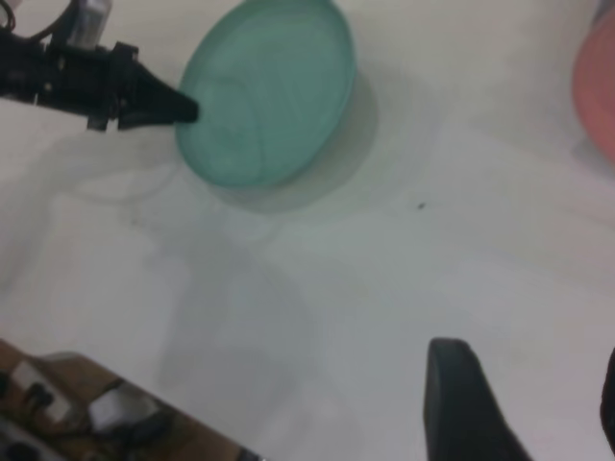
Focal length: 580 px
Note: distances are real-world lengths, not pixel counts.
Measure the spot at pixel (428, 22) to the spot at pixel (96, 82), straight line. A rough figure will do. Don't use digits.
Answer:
Thirty-three centimetres
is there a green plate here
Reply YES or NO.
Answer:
YES
